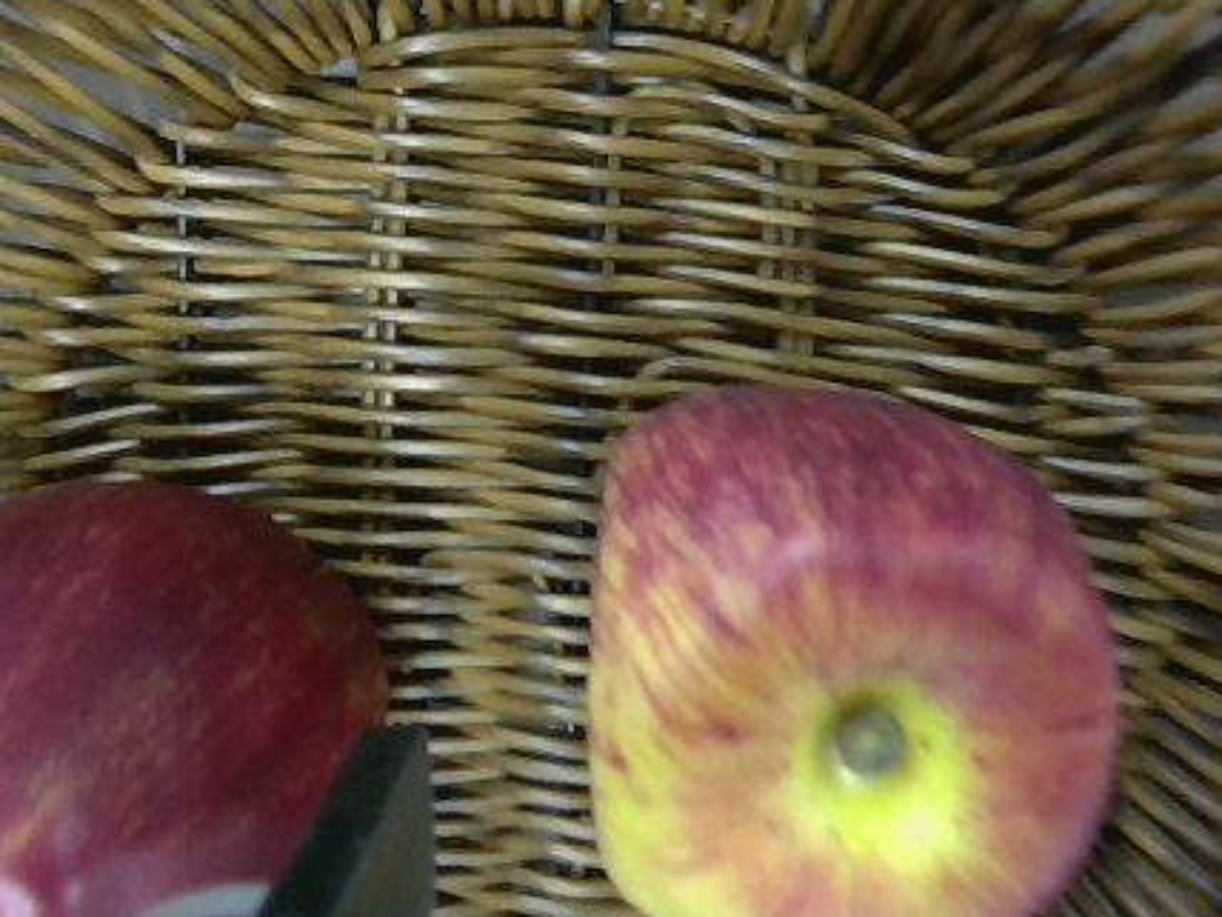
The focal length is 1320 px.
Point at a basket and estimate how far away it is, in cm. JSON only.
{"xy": [404, 95], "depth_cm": 19.5}
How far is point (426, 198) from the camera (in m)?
0.20
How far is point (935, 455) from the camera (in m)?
0.15
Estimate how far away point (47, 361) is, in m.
0.20
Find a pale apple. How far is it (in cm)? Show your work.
Location: (852, 647)
Opposite edges: (592, 675), (1117, 675)
Size in pixels = 1117 - 592 = 525 px
True size ≈ 5.8 cm
Depth = focal length · true size / size in pixels = 1320 · 5.8 / 525 = 14.6 cm
